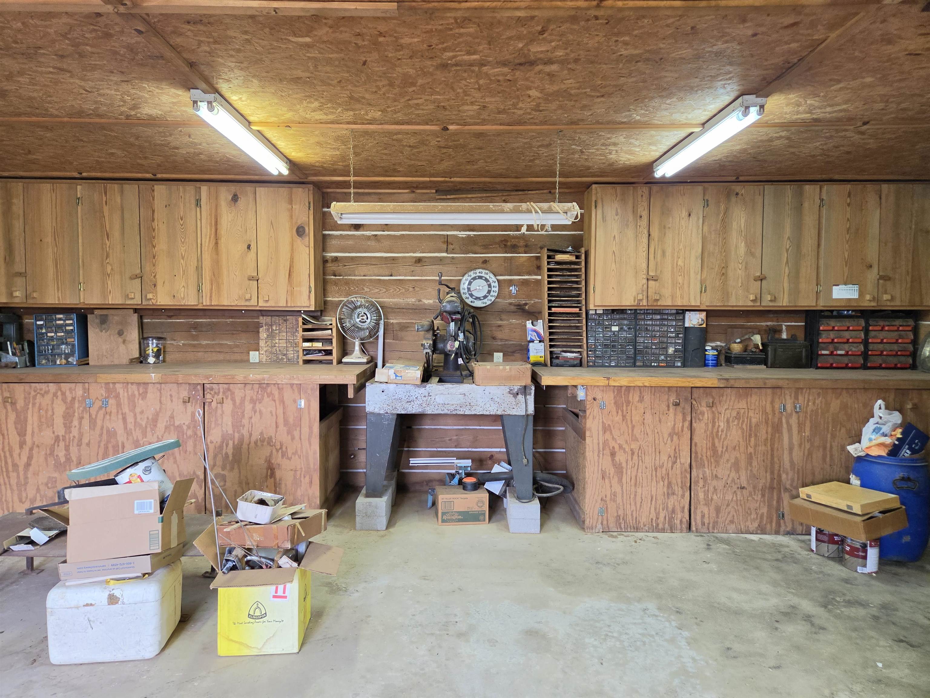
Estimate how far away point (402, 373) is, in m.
4.057
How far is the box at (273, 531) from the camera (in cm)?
282.2
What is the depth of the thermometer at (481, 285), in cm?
489.0
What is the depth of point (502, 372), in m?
4.182
